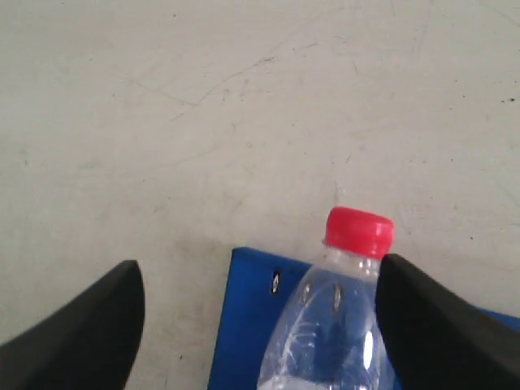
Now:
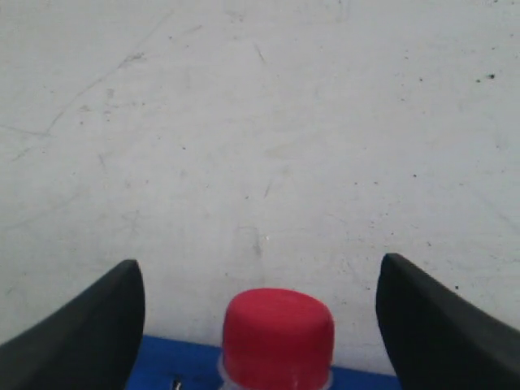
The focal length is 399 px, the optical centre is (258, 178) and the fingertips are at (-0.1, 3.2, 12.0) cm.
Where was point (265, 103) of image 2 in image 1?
[354, 100]
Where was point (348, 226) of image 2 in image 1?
[401, 189]
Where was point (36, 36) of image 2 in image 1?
[198, 38]
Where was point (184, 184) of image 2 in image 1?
[289, 150]
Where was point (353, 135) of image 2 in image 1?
[412, 128]
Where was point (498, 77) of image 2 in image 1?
[516, 101]
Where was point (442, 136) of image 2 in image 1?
[474, 136]
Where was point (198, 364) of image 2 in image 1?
[290, 265]
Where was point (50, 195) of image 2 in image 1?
[195, 146]
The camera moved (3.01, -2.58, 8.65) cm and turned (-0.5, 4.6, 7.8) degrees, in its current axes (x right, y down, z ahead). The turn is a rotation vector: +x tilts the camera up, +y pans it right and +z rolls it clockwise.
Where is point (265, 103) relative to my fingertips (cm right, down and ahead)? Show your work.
Match in image 1: (354, 100)
Lens distortion: small
Without the rotation = (354, 100) rotated by (0.5, -4.6, -7.8) degrees = (309, 88)
Shift in x = 309 − 265 = 44 px
Pixels from centre = 309 − 258 = 51 px
Depth = (focal length × move right − pixels from centre × move ahead) ÷ shift = (399 × 3.01 − 51 × 8.65) ÷ 44 = (1200.99 − 441.15) ÷ 44 = 759.84 ÷ 44 = 17.3 cm
Right of the camera = (x − centre x) × depth ÷ focal length = (265 − 258) × 17.3 ÷ 399 = 0.3 cm
Down from the camera = (y − centre y) × depth ÷ focal length = (103 − 178) × 17.3 ÷ 399 = -3.3 cm
Offset = (right, down, depth) − fingertips = (0.3, -3.3, 17.3) − (-0.1, 3.2, 12.0) = (0.4, -6.5, 5.3) cm
Between the fingers? no
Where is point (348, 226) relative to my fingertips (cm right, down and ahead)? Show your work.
Match in image 1: (401, 189)
Lens distortion: small
Without the rotation = (401, 189) rotated by (0.5, -4.6, -7.8) degrees = (366, 168)
Shift in y = 168 − 226 = -58 px
Pixels from centre = 168 − 178 = -10 px
Depth = (focal length × move down − pixels from centre × move ahead) ÷ shift = (399 × (-2.58) − (-10) × 8.65) ÷ (-58) = (-1029.42 − (-86.5)) ÷ (-58) = -942.92 ÷ (-58) = 16.3 cm
Right of the camera = (x − centre x) × depth ÷ focal length = (348 − 258) × 16.3 ÷ 399 = 3.7 cm
Down from the camera = (y − centre y) × depth ÷ focal length = (226 − 178) × 16.3 ÷ 399 = 2.0 cm
Offset = (right, down, depth) − fingertips = (3.7, 2.0, 16.3) − (-0.1, 3.2, 12.0) = (3.8, -1.2, 4.3) cm
Between the fingers? no
